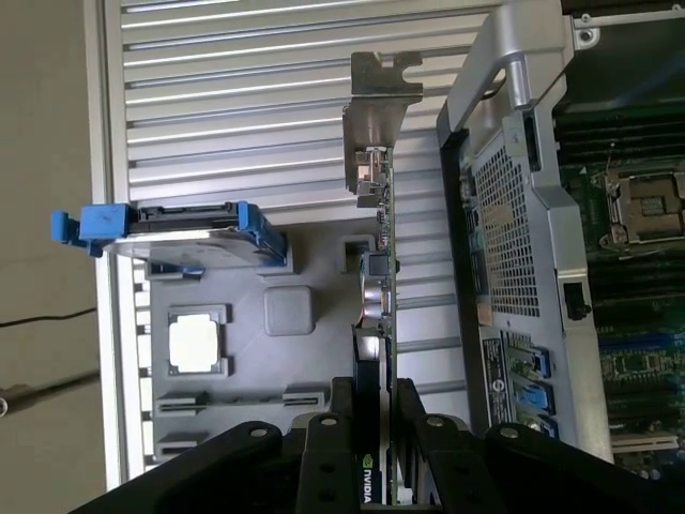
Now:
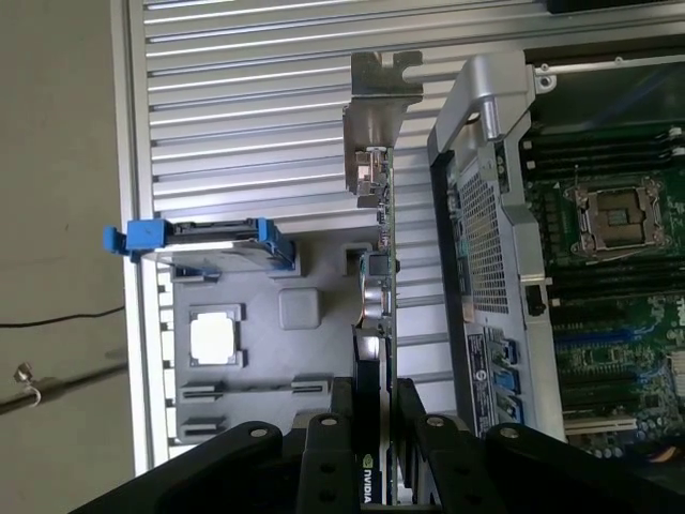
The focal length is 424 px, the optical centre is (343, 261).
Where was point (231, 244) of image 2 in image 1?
[207, 234]
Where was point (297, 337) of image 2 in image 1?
[289, 343]
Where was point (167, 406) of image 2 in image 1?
[144, 419]
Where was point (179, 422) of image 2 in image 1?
[156, 438]
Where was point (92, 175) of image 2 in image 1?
[82, 170]
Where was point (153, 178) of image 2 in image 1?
[129, 163]
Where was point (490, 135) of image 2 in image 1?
[518, 102]
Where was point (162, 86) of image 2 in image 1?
[140, 60]
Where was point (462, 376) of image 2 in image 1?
[477, 386]
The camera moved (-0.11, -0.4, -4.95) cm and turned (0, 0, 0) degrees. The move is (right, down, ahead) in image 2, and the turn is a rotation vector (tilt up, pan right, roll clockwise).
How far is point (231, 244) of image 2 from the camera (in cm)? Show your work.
Same point in image 1: (207, 234)
Lens distortion: small
With the camera's turn undone = (207, 234) rotated by (0, 0, 0) degrees = (207, 234)
Disparity in x = 207 - 231 = -24 px
Pixels from centre = 207 - 343 = -136 px
Depth = (focal length * move right - pixels from centre * move ahead) / disparity = (424 * (-0.11) - (-136) * (-4.95)) / (-24) = (-46.64 - 673.2) / (-24) = -719.84 / (-24) = 30.0 cm
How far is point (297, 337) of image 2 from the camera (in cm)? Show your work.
Same point in image 1: (289, 343)
Lens distortion: small
With the camera's turn undone = (289, 343) rotated by (0, 0, 0) degrees = (289, 343)
Disparity in x = 289 - 297 = -8 px, too small to triangulate
Estimated depth ≈ 43.2 cm
